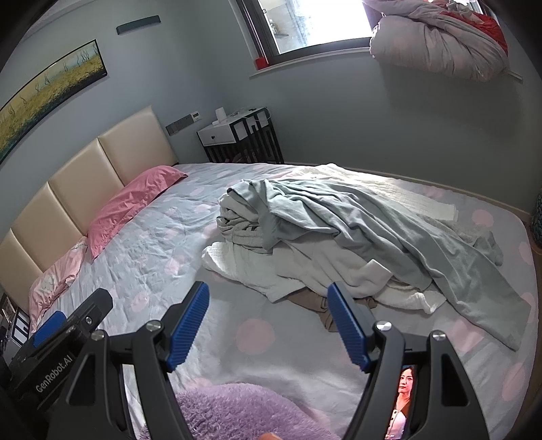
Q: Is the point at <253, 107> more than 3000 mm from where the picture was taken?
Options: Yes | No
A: No
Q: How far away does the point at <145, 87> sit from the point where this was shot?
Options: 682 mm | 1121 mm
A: 1121 mm
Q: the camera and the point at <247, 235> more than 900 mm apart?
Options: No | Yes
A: No
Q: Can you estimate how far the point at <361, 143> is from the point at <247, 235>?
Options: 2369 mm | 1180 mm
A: 1180 mm
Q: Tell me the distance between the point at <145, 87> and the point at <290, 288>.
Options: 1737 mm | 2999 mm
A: 1737 mm
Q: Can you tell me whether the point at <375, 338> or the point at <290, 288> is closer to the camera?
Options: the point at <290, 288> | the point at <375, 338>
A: the point at <375, 338>
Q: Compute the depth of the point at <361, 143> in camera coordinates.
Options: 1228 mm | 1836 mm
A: 1228 mm
